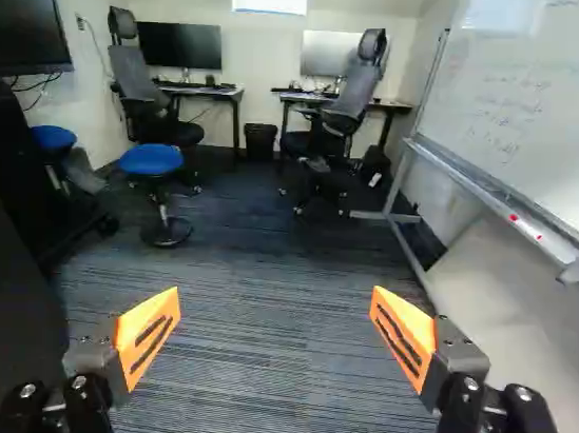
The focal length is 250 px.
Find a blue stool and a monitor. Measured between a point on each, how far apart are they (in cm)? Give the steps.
Blue stool: at (148, 163), depth ≈ 133.5 cm
Monitor: at (171, 44), depth ≈ 250.3 cm
Offset across the image ≈ 158.7 cm
Depth offset = 250.3 - 133.5 = 116.8 cm
Total distance = sqrt(offset across the image^2 + depth offset^2) = sqrt(158.7^2 + 116.8^2) = 197.0 cm
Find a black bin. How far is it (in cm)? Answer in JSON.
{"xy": [259, 136], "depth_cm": 291.7}
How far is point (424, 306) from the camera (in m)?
1.337
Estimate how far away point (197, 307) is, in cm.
126.0
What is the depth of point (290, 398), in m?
0.946
